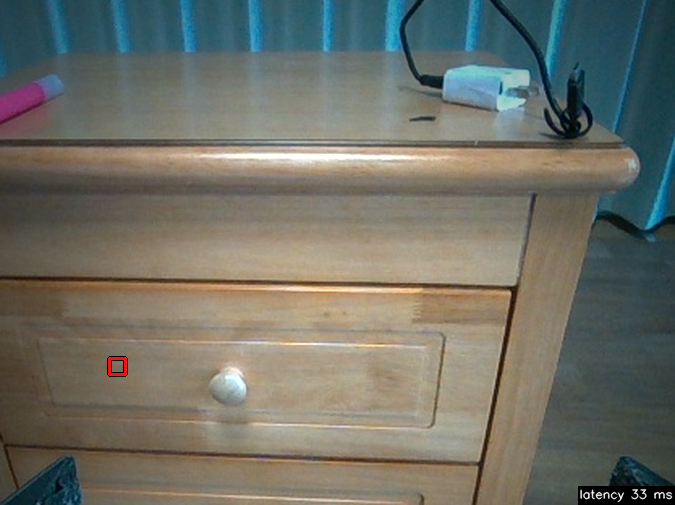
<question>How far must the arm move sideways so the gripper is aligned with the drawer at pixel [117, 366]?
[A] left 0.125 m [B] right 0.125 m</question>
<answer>[A] left 0.125 m</answer>
